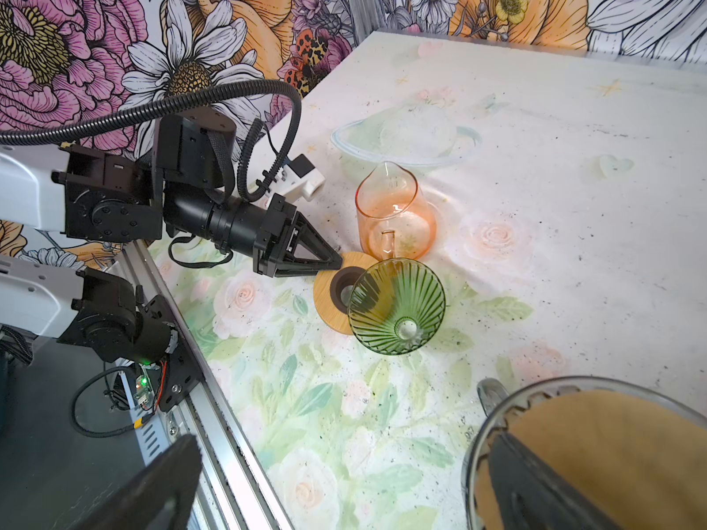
<question>I'm trying to tell which is farther from the camera, pixel <475, 48> or pixel <583, 100>. Reply in plain English.</question>
<answer>Pixel <475, 48>, by depth.</answer>
<question>distance from camera to pixel <620, 509>? Reply in plain English.</question>
<answer>Somewhere near 11.5 cm.</answer>
<question>Is the distance from the camera to pixel <524, 155> smaller than the distance from the camera to pixel <3, 148>? (Y/N)</question>
<answer>N</answer>
<question>How far is pixel <425, 46> from me, looking through this camera? Reply in plain English.</question>
<answer>Pixel <425, 46> sits about 64.2 cm away.</answer>
